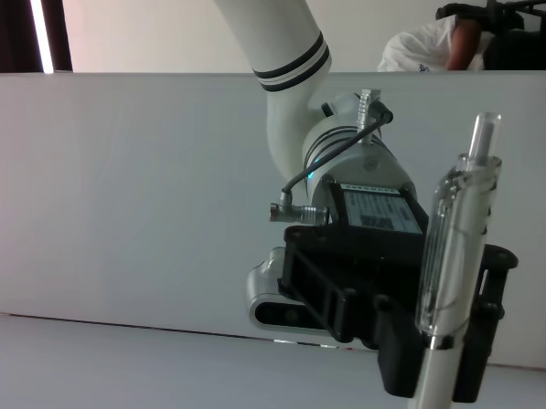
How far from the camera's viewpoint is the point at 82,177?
828 mm

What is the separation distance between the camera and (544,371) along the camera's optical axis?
2.579 feet

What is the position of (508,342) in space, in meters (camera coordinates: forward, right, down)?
(0.780, 0.323, 0.191)

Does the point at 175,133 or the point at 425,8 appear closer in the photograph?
the point at 175,133

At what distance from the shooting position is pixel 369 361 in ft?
2.687

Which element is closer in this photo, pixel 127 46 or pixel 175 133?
pixel 175 133

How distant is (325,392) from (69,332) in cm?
42.2

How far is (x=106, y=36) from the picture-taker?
177.5 centimetres

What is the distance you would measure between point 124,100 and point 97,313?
0.361 m

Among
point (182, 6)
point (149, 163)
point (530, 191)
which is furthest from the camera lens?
point (182, 6)

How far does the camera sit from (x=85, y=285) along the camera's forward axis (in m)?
0.896

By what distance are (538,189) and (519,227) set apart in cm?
5.5

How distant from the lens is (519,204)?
0.712 meters

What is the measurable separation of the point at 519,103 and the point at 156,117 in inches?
18.36

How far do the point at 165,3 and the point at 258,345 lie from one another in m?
1.227

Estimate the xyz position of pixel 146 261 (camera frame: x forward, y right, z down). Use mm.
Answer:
(860, -195, 89)

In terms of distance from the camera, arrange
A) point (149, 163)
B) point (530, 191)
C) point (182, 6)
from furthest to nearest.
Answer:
1. point (182, 6)
2. point (149, 163)
3. point (530, 191)

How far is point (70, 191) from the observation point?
84.0 centimetres

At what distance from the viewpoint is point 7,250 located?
0.904 metres

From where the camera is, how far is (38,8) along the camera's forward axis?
5.641 feet

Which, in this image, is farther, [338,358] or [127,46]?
[127,46]

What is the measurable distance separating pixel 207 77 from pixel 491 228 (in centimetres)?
42.3

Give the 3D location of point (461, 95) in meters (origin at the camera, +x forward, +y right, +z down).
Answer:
(0.687, 0.228, -0.133)
